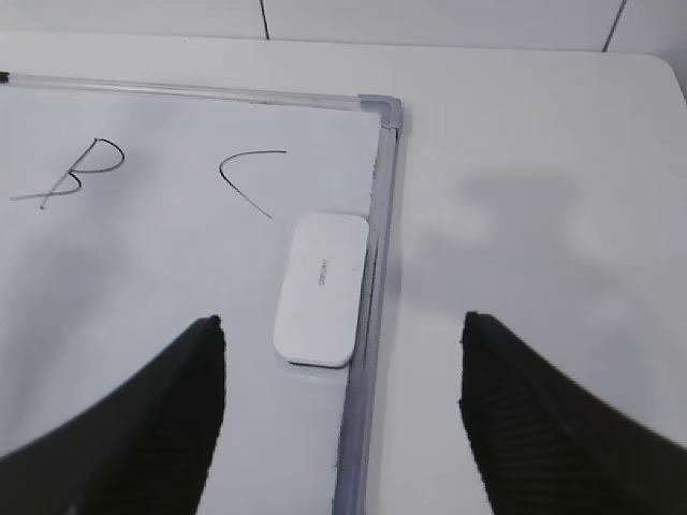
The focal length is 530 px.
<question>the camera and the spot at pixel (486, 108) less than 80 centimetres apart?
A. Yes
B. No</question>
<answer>A</answer>
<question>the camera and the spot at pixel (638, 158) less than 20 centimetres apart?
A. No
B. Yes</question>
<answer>A</answer>
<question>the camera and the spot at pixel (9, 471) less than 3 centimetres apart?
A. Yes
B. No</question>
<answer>B</answer>
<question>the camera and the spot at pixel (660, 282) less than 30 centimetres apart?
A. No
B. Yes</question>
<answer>A</answer>
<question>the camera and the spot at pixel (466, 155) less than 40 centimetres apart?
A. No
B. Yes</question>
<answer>A</answer>
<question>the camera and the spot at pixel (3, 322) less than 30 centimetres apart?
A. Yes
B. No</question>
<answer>B</answer>
